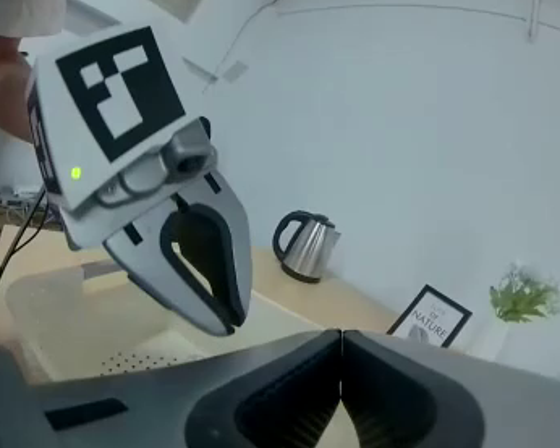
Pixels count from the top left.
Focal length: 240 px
### What's the camera's distance to the point at column 371, row 246?
a) 11.1cm
b) 98.9cm
c) 47.7cm
d) 23.0cm
b

### Which has more distance from the camera: the point at column 253, row 327 or the point at column 428, row 316?
a) the point at column 428, row 316
b) the point at column 253, row 327
a

### Find the distance between the point at column 342, row 105 and the camera.
a) 496.9cm
b) 186.4cm
c) 114.2cm
d) 304.4cm
c

### Which is nearer to the camera, would you say: the point at column 356, row 0 or the point at column 353, row 301?
a) the point at column 356, row 0
b) the point at column 353, row 301
b

### How far away from the viewer does the point at column 547, row 359 sit?
a) 92.1cm
b) 47.1cm
b

